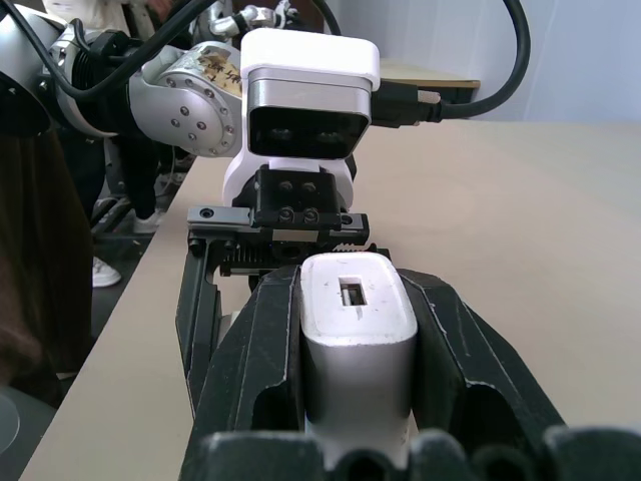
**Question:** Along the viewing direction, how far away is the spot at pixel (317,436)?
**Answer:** 8 cm.

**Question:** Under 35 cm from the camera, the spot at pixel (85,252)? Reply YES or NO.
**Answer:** NO.

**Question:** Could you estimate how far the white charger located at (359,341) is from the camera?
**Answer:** 7 cm.

